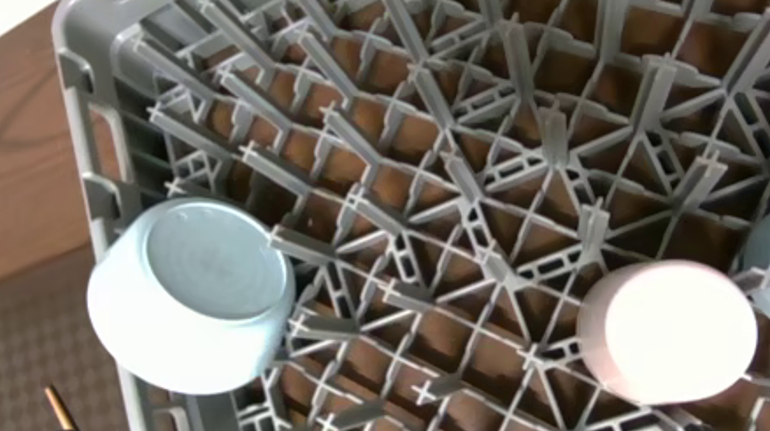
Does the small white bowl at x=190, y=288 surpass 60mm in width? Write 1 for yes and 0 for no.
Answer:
1
